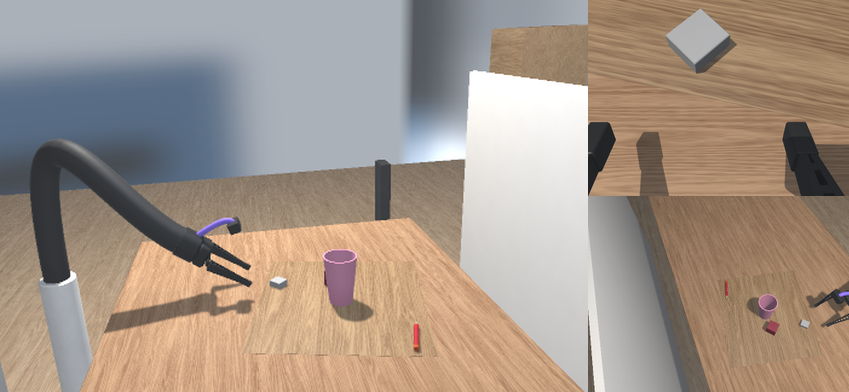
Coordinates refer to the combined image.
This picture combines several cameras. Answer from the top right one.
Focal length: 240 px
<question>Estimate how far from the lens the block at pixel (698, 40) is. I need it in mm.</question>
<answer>159 mm</answer>
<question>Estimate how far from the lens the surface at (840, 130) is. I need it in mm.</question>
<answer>158 mm</answer>
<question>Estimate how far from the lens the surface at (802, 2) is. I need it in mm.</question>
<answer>188 mm</answer>
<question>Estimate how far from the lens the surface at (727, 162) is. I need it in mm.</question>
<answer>150 mm</answer>
